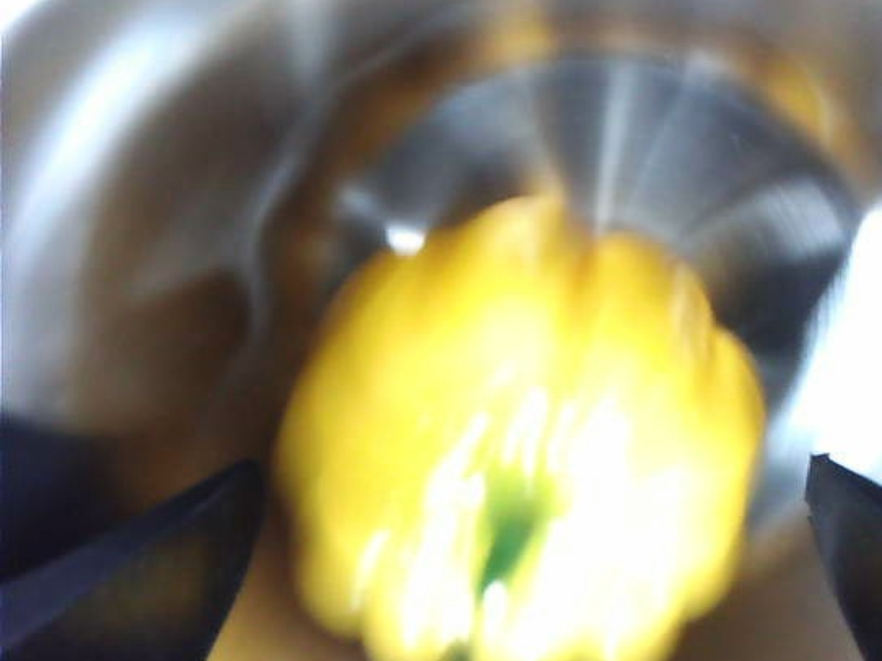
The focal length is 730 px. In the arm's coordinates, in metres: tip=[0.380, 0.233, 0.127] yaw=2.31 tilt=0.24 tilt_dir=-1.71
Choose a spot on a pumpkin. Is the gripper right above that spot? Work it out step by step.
Pumpkin: at (521, 520)
Spot straight below the gripper: (539, 481)
Gap right in the picture ≈ -0.001 m
Gap up in the picture ≈ 0.002 m
Picture right, in the arm's axes = (cos(yaw), sin(yaw)) = (cos(2.31), sin(2.31)) = (-0.674, 0.739)
Picture up, in the arm's axes = (-sin(yaw), cos(yaw)) = (-0.739, -0.674)
Move = gap right × picture right + gap up × picture up = -0.001 × (-0.674, 0.739) + 0.002 × (-0.739, -0.674) = (-0.001, -0.002) m
Target = tip + move = (0.380, 0.233) + (-0.001, -0.002) = (0.379, 0.231) m
Distance to move = √((-0.001)² + (-0.002)²) = 0.002 m
Lined up (within 0.02 m)? 0.002 < 0.02, so yes
